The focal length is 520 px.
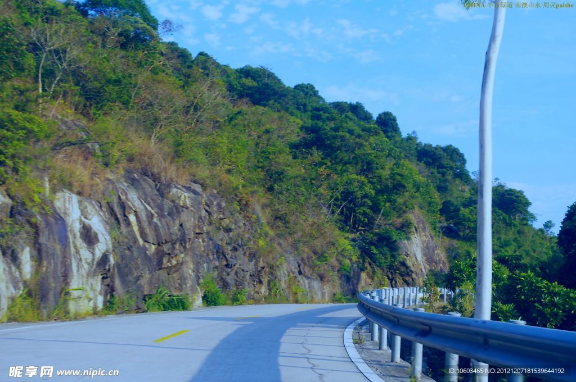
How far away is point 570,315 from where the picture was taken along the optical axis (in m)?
13.5

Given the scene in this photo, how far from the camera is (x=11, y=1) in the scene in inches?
998

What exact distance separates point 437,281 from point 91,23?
2383 centimetres

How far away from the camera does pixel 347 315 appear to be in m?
18.1

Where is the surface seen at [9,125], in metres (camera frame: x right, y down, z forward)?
(-8.15, -1.92, 15.27)

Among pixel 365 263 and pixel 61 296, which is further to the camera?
pixel 365 263

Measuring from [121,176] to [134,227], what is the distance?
2.32 metres

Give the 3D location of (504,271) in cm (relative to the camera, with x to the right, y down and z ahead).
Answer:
(762, 282, 1834)

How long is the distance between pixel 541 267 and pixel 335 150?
26.0m

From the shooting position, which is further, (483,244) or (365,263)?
(365,263)

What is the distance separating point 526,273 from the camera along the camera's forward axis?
15.3 metres

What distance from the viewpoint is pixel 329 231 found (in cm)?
4141

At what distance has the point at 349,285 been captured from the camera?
4206 centimetres

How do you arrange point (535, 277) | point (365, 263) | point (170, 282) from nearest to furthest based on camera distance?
point (535, 277) < point (170, 282) < point (365, 263)

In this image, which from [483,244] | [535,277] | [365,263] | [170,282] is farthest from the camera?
[365,263]

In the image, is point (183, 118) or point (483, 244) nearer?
point (483, 244)

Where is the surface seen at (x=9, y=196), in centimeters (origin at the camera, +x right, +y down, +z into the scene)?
(-797, 17, 1497)

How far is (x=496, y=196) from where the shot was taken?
2383 inches

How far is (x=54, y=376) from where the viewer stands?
21.6 ft

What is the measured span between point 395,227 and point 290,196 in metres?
14.2

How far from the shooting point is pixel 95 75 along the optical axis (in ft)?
79.2

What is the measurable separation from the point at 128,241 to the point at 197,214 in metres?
5.91

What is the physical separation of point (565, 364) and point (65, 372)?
583 cm
